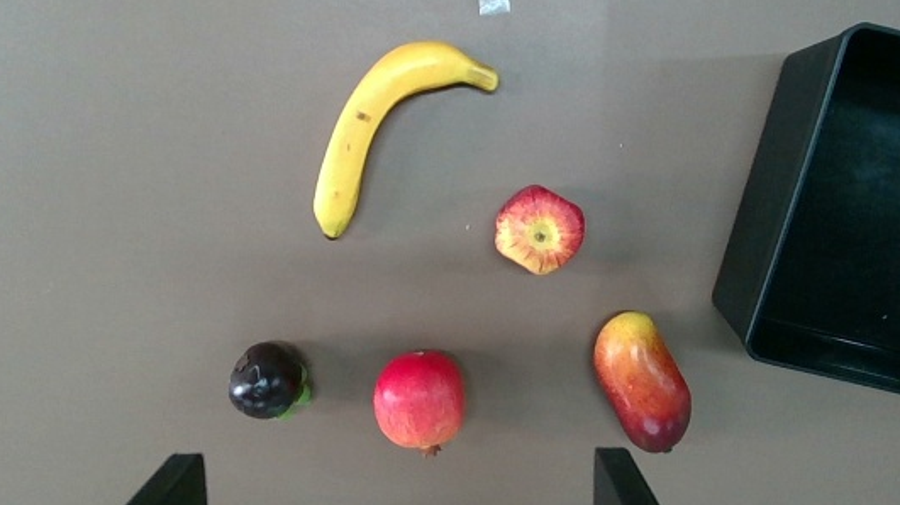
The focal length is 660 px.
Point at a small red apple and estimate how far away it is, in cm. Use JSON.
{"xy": [541, 229], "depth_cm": 49.1}
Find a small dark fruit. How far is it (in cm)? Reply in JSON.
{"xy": [266, 382], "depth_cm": 52.6}
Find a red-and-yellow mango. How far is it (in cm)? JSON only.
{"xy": [643, 382], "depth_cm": 52.6}
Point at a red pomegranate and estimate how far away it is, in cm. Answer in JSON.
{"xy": [419, 400], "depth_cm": 51.1}
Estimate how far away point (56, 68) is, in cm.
54.7
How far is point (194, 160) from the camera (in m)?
0.56
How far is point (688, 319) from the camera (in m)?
0.56
